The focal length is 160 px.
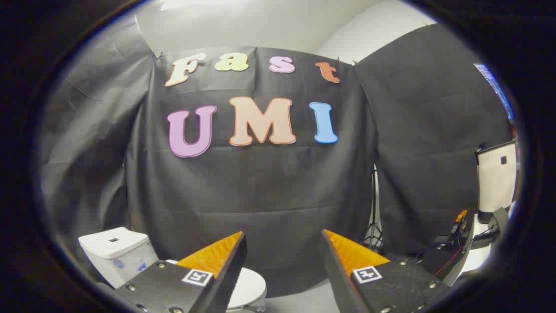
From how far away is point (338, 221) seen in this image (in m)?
0.850

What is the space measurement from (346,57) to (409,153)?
1320 millimetres

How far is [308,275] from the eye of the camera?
0.765m

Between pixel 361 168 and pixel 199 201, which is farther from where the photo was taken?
pixel 361 168

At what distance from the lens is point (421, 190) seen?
681 mm

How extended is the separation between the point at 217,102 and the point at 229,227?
2.673 ft

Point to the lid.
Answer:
(248,286)

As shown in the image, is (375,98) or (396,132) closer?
(396,132)

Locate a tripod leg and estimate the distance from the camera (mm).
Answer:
(373,230), 918 mm

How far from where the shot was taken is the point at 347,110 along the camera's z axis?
40.29 inches

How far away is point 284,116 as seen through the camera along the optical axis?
0.930 meters

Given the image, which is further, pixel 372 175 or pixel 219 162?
pixel 372 175

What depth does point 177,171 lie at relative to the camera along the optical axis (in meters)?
0.807

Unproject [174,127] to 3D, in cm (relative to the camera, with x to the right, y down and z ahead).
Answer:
(-61.9, -21.7, 83.7)

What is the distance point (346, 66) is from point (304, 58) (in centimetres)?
39.7

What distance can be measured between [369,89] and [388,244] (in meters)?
1.396

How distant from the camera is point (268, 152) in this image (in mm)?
887

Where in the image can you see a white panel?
(496,177)

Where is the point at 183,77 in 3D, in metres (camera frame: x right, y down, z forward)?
(-0.647, -0.638, 0.873)

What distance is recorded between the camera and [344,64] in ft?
3.855
